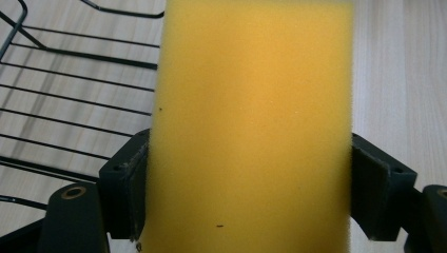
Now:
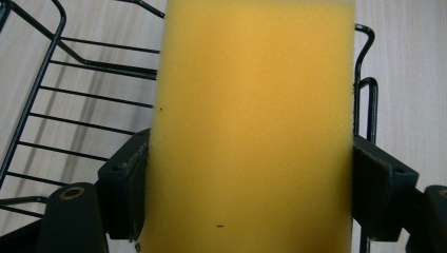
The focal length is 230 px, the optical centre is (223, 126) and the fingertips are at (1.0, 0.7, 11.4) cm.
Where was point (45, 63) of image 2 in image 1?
[5, 47]
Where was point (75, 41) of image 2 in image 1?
[40, 30]
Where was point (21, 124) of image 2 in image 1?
out of view
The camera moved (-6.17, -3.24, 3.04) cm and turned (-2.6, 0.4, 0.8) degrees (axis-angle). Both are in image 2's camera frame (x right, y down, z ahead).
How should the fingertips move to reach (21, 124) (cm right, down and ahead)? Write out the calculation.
Match in image 1: out of view, so can't triangulate
Estimated depth: about 12.8 cm
Right of the camera: about -11.4 cm
Down from the camera: about -0.1 cm
From the fingertips = (right, down, depth) - fingertips = (-11.4, -0.1, 12.8) - (1.0, 0.7, 11.4) = (-12.4, -0.8, 1.4) cm
Would closing now pinch that exact spot? no
